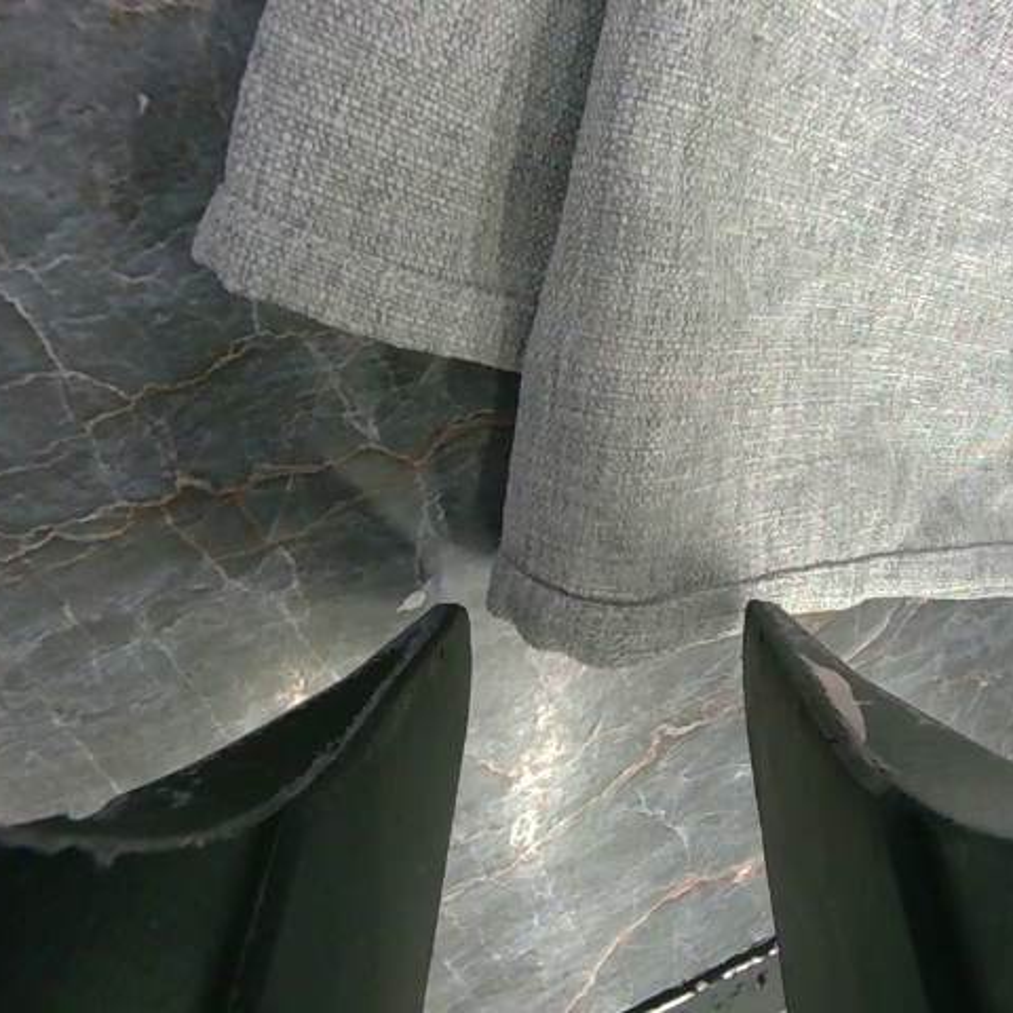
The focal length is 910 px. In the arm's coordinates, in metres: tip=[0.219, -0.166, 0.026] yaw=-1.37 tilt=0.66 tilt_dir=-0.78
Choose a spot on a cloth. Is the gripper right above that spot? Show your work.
Cloth: pixel (857, 243)
Where the gripper would land: (602, 623)
Offset right in the picture ≈ 0.056 m
Offset up in the picture ≈ 0.052 m
Picture right, in the arm's axes = (cos(yaw), sin(yaw)) = (cos(-1.37), sin(-1.37)) = (0.199, -0.980)
Picture up, in the arm's axes = (-sin(yaw), cos(yaw)) = (0.980, 0.199)
Move = offset right * picture right + offset up * picture up = 0.056 * (0.199, -0.980) + 0.052 * (0.980, 0.199) = (0.062, -0.045) m
Goal = tip + move = (0.219, -0.166) + (0.062, -0.045) = (0.281, -0.211) m
Length of the move = sqrt(0.062^2 + (-0.045)^2) = 0.077 m
Lined up (within 0.02 m)? 0.077 >= 0.02, so no
